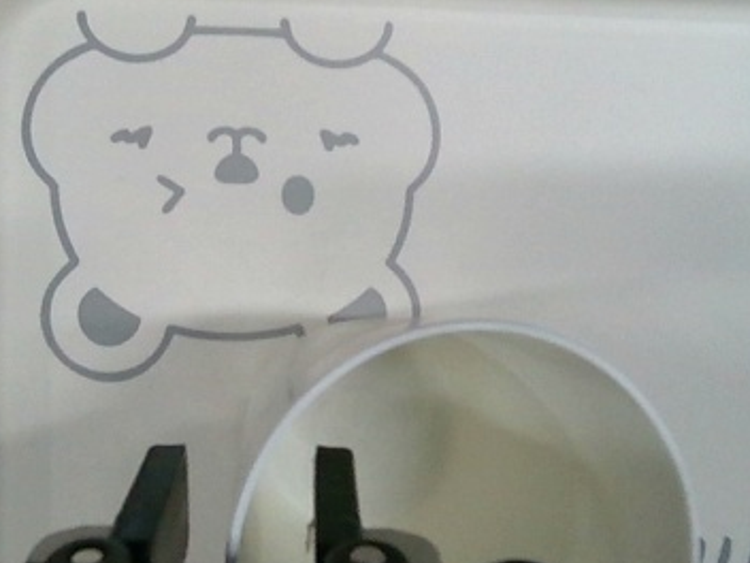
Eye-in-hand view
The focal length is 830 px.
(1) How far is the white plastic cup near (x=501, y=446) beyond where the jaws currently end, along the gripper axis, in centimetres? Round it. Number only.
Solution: 4
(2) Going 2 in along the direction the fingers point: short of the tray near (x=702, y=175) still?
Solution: yep
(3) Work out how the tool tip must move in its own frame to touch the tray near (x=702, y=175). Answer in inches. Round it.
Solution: 5 to the right; 3 up; 3 forward
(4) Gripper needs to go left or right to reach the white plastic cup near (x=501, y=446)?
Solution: right
